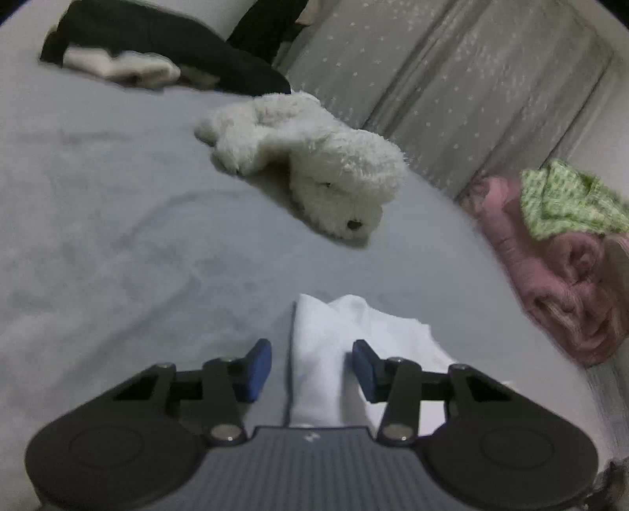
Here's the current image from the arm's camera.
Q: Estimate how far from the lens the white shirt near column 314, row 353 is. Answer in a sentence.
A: It's 15.8 cm away.
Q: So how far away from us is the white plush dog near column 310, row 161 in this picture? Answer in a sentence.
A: I'd estimate 26.6 cm.
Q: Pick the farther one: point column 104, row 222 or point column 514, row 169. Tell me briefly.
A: Point column 514, row 169, I'd say.
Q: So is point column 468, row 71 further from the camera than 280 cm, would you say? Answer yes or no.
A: No.
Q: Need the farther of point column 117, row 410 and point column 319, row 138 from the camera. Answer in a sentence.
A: Point column 319, row 138 is further.
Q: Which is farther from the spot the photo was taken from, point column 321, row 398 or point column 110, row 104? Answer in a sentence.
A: Point column 110, row 104 is further away.
